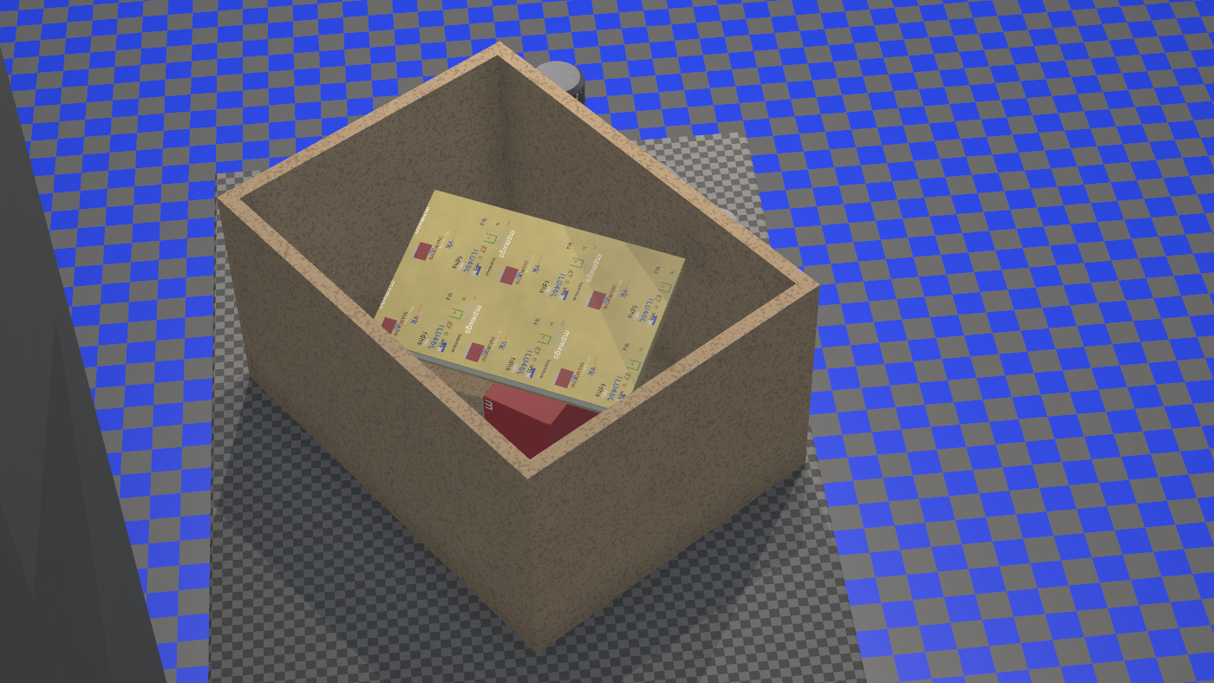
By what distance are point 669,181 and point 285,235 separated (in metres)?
0.332

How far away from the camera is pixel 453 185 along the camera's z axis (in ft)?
6.826

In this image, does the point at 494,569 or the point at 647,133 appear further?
the point at 647,133

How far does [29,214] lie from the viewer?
218.8 cm

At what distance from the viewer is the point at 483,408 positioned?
2026mm

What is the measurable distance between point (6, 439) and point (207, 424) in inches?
46.80

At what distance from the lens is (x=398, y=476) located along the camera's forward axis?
6.215 feet

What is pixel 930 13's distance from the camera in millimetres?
3766

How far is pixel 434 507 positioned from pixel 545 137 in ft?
1.185

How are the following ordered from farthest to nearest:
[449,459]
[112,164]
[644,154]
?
[112,164]
[644,154]
[449,459]

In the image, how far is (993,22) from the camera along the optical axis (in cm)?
374.8

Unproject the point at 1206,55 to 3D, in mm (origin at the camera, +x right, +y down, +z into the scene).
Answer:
(957, -456, 3687)

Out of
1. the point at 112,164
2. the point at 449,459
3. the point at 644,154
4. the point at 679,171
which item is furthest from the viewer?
the point at 112,164

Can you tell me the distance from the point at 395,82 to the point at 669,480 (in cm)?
193.6

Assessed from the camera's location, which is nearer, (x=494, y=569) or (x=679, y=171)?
(x=494, y=569)

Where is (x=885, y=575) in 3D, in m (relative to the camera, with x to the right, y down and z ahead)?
(0.361, 0.304, 2.989)

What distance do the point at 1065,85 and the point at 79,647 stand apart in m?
1.984

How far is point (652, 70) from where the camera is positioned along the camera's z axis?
3.676 metres

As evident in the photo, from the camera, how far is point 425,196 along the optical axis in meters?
2.061

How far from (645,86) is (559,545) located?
1957 mm

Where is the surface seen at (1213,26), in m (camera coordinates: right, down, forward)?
(0.982, -0.510, 3.737)

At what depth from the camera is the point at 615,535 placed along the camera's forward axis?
1828mm
